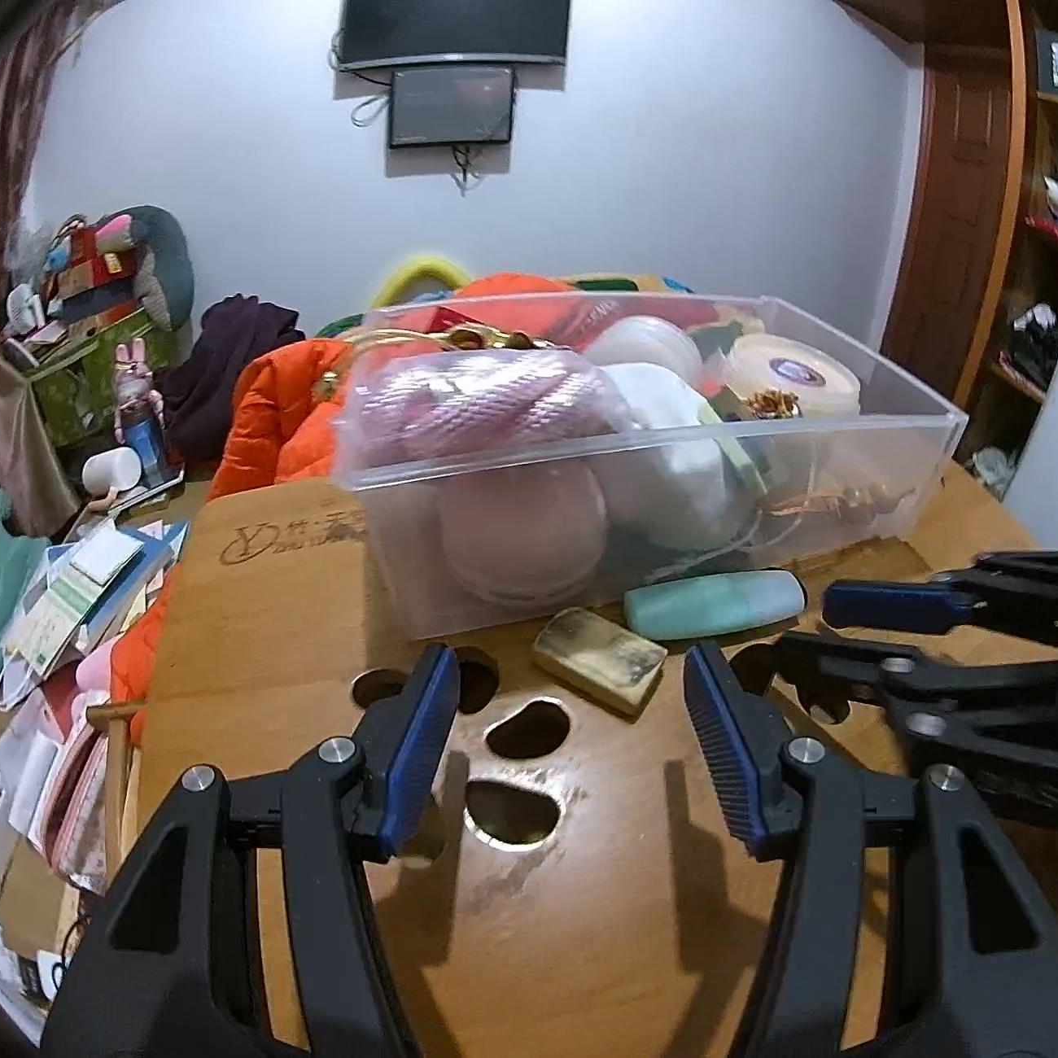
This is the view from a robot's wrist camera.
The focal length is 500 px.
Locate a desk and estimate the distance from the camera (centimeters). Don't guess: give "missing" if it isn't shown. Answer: (574, 937), 9 cm
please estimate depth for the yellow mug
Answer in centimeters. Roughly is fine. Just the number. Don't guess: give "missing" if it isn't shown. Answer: missing
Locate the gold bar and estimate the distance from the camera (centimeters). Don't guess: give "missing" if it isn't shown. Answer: (601, 660), 15 cm
